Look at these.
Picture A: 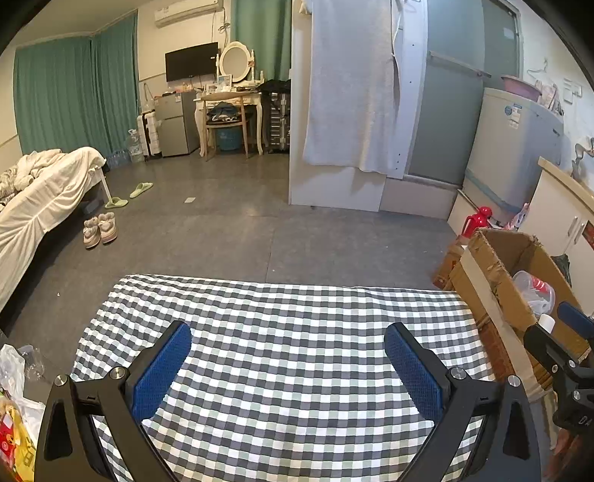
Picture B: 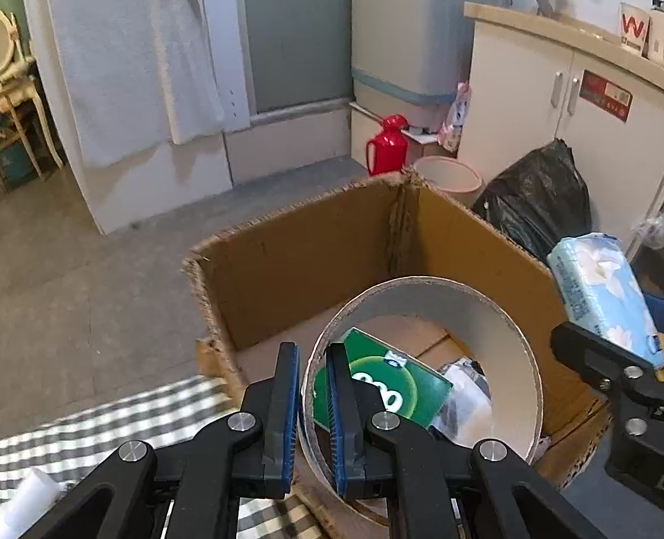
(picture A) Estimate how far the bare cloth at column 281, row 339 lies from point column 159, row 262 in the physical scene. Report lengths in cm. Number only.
107.7
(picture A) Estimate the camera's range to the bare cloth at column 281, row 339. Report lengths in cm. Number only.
26.0
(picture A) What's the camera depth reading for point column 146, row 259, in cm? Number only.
108.9
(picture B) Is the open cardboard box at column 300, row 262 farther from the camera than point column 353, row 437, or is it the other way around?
open cardboard box at column 300, row 262
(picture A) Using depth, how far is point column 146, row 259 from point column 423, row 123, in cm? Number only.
180.8
